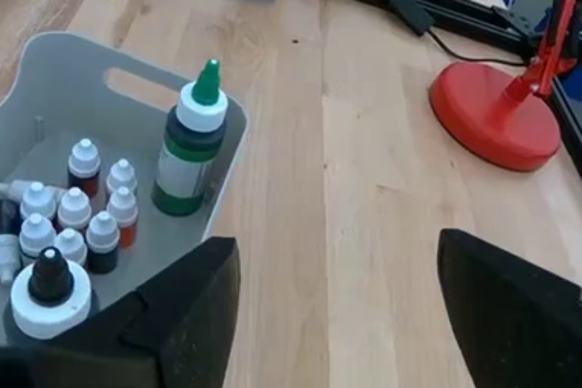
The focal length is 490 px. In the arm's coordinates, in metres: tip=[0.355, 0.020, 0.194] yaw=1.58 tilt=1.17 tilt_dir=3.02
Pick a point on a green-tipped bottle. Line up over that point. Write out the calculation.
Green-tipped bottle: pixel (197, 116)
Spot straight below the gripper: below the image
Offset right in the image ≈ -0.037 m
Offset up in the image ≈ 0.144 m
Image right, in the arm's axes = (cos(yaw), sin(yaw)) = (cos(1.58), sin(1.58)) = (-0.009, 1.000)
Image up, in the arm's axes = (-sin(yaw), cos(yaw)) = (-1.000, -0.009)
Move = offset right × image right + offset up × image up = -0.037 × (-0.009, 1.000) + 0.144 × (-1.000, -0.009) = (-0.144, -0.038) m
New position = tip + move = (0.355, 0.020) + (-0.144, -0.038) = (0.211, -0.018) m
Length of the move = √((-0.144)² + (-0.038)²) = 0.149 m
Lined up to begin with (within 0.02 m)? 0.149 ≥ 0.02, so no
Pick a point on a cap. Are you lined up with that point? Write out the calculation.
Cap: pixel (83, 160)
Spot straight below the gripper: below the image
Offset right in the image ≈ -0.096 m
Offset up in the image ≈ 0.143 m
Image right, in the arm's axes = (cos(yaw), sin(yaw)) = (cos(1.58), sin(1.58)) = (-0.009, 1.000)
Image up, in the arm's axes = (-sin(yaw), cos(yaw)) = (-1.000, -0.009)
Move = offset right × image right + offset up × image up = -0.096 × (-0.009, 1.000) + 0.143 × (-1.000, -0.009) = (-0.142, -0.097) m
New position = tip + move = (0.355, 0.020) + (-0.142, -0.097) = (0.213, -0.077) m
Length of the move = √((-0.142)² + (-0.097)²) = 0.172 m
Lined up (within 0.02 m)? 0.172 ≥ 0.02, so no
